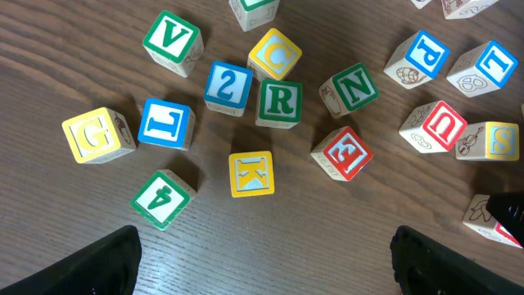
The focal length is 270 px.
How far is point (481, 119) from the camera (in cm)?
24.3
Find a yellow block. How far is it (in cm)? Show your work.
Location: (251, 179)
Edges: (249, 152), (253, 195)
Apparent size = √((253 − 249)² + (195 − 152)²) = 43 px
True size ≈ 3.0 cm
Distance from the camera = focal length × true size ÷ apparent size = 270 × 3.0 ÷ 43 = 18.8 cm
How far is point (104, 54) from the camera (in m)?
0.208
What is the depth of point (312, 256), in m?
0.217
